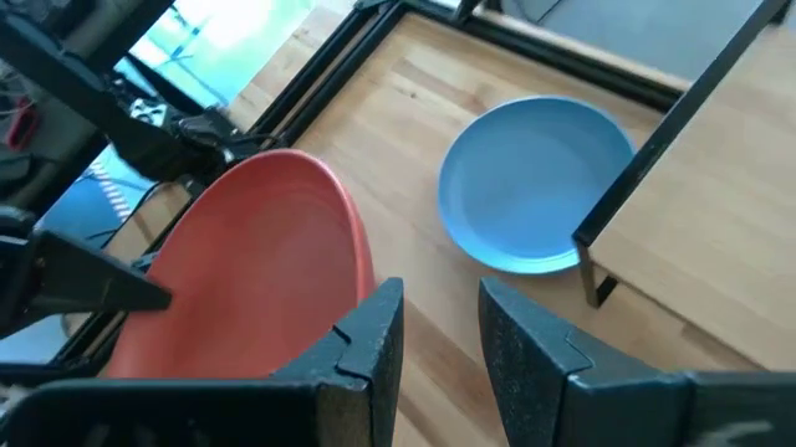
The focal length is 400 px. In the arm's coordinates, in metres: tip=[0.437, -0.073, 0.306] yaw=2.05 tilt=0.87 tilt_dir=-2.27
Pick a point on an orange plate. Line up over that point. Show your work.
Orange plate: pixel (264, 267)
Going straight down, the gripper lands at: (557, 371)
Error right in the image ≈ -0.134 m
Error up in the image ≈ 0.045 m
Image right, in the arm's axes = (cos(yaw), sin(yaw)) = (cos(2.05), sin(2.05)) = (-0.461, 0.887)
Image up, in the arm's axes = (-sin(yaw), cos(yaw)) = (-0.887, -0.461)
Move = error right × image right + error up × image up = -0.134 × (-0.461, 0.887) + 0.045 × (-0.887, -0.461) = (0.022, -0.140) m
Goal = tip + move = (0.437, -0.073) + (0.022, -0.140) = (0.459, -0.213) m
Length of the move = √(0.022² + (-0.140)²) = 0.142 m
Lined up before the move (within 0.02 m)? 0.142 ≥ 0.02, so no
